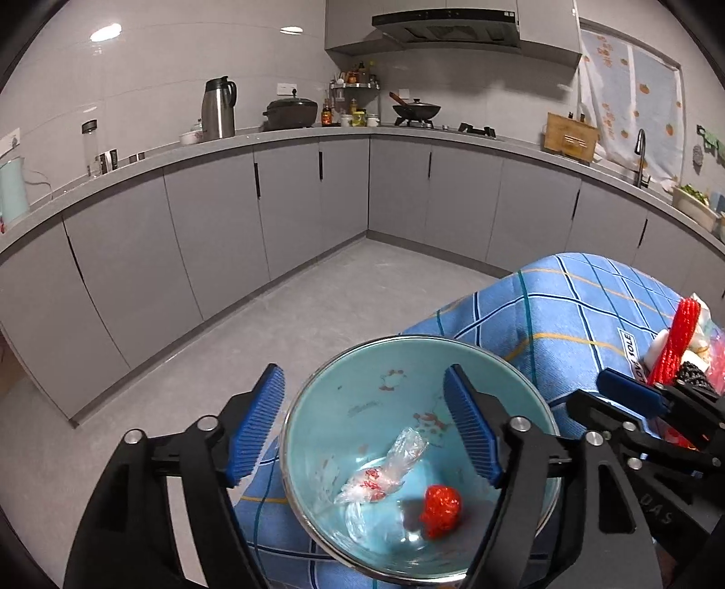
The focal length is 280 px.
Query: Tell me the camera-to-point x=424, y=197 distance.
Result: Estimated at 154.8 centimetres.
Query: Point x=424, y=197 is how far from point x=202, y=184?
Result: Around 119.9 centimetres.
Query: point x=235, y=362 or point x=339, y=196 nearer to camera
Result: Pretty sure it's point x=235, y=362.
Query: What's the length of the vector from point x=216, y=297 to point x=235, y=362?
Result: About 29.5 centimetres, straight-line.
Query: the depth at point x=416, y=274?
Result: 156.5 centimetres or so.
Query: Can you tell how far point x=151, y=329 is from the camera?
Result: About 84.0 centimetres from the camera.
